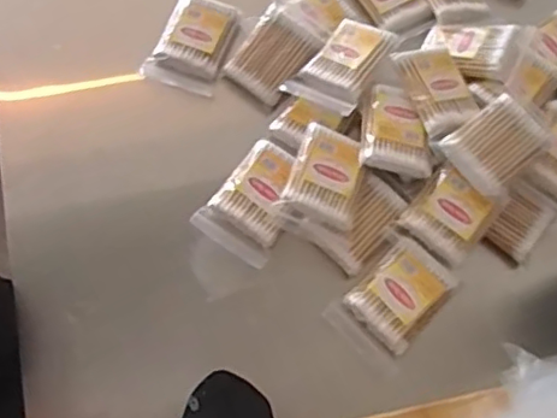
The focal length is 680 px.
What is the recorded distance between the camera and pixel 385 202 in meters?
0.54

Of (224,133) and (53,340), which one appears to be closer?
(53,340)

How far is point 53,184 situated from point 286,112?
7.88 inches

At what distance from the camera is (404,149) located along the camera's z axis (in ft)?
1.74

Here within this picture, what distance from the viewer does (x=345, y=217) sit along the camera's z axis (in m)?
0.52

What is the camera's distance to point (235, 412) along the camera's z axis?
44.0 centimetres

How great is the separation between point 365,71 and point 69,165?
0.836 ft

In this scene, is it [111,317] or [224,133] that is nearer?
[111,317]

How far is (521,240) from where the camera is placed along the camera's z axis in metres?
0.53

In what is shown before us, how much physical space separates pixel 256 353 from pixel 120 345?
10.2 cm

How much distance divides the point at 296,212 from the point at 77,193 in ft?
0.58

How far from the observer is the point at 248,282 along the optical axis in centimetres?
52.0

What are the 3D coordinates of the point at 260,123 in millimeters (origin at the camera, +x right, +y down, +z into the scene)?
(-16, -73, 568)

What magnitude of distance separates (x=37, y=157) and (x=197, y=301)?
0.597ft

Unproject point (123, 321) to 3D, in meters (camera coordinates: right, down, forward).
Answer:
(-0.117, 0.083, 0.508)

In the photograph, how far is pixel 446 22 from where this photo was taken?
1.941 ft

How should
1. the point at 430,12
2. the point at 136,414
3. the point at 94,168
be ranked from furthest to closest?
the point at 430,12
the point at 94,168
the point at 136,414

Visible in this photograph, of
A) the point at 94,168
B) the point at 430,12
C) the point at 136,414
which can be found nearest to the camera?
the point at 136,414

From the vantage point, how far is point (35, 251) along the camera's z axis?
20.23 inches

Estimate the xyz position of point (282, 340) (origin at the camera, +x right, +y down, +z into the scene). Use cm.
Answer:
(0.2, 9.8, 51.8)

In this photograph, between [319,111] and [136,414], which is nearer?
[136,414]

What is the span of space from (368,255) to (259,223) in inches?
3.49

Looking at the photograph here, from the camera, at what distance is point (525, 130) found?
0.53 m
